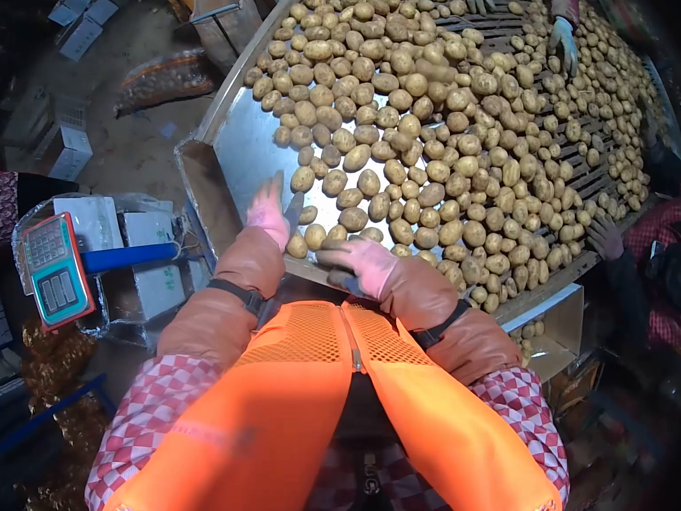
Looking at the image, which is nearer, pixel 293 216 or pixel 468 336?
pixel 468 336

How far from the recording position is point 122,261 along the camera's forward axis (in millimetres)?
675

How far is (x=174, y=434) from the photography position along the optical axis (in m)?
0.138

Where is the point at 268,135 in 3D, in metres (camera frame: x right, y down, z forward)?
(-0.150, -0.261, 0.535)

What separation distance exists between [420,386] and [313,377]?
0.098 m

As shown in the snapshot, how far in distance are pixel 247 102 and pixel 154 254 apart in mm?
685

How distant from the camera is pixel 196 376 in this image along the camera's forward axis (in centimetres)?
24.2

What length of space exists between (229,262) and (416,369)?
30.8 cm

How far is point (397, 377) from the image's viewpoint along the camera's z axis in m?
0.231

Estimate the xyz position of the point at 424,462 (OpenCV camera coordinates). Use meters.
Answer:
(0.064, 0.140, 0.140)

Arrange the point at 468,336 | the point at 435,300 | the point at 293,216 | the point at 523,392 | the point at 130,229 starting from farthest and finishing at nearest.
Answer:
the point at 130,229, the point at 293,216, the point at 435,300, the point at 468,336, the point at 523,392

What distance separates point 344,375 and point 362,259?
0.233 metres

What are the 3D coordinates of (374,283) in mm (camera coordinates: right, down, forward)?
(53, 44, 426)

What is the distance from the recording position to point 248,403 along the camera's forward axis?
0.185 m

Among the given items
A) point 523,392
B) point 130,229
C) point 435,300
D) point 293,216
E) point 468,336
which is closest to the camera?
point 523,392

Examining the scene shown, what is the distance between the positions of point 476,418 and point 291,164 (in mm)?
542

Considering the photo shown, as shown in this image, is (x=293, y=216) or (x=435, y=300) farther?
(x=293, y=216)

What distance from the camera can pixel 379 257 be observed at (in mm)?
434

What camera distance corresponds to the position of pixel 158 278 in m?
0.861

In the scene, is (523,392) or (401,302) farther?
(401,302)

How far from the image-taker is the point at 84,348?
3.731 ft

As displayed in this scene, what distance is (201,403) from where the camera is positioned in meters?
0.179

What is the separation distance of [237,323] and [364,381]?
213 mm
